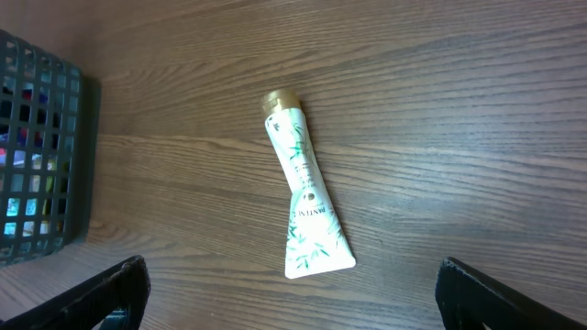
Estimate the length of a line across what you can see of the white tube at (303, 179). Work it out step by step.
Physical size ~ 20.9 cm
Edges: (286, 90), (321, 272)
Size in pixels = sqrt((321 - 286)**2 + (272 - 90)**2) = 185 px
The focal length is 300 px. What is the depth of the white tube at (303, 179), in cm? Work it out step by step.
Depth = focal length * physical size / size in pixels = 300 * 20.9 / 185 = 33.9 cm
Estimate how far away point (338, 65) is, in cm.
36.5
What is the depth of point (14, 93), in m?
0.451
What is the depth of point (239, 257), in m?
0.397
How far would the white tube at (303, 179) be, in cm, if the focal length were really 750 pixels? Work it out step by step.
Depth = focal length * physical size / size in pixels = 750 * 20.9 / 185 = 84.7 cm
